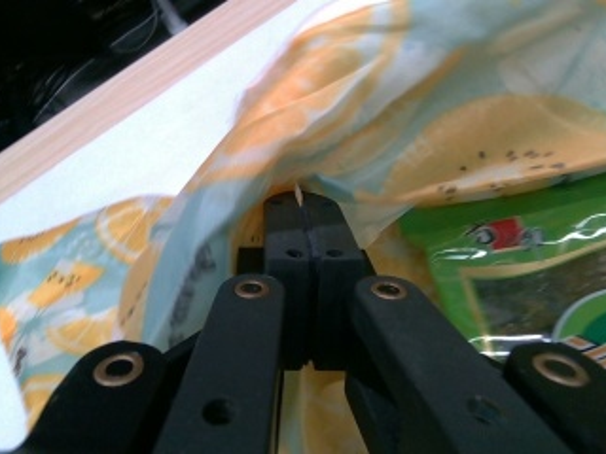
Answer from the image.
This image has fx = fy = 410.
Operator: Which one is more in the foreground, point x=137, y=103 or point x=516, y=103?
A: point x=516, y=103 B: point x=137, y=103
Robot: A
Operator: What's the length of the vector from point x=468, y=180 to point x=292, y=157?
A: 6 in B: 26 in C: 3 in D: 12 in
Robot: C
Operator: What's the depth to point x=402, y=246?
A: 6 in B: 4 in C: 10 in
Robot: A
Operator: What's the camera depth reading for point x=201, y=246?
A: 4 in B: 7 in
Robot: A
Operator: How much distance lies between point x=237, y=407 and point x=137, y=103, point to point?
A: 7 in B: 12 in
Robot: B
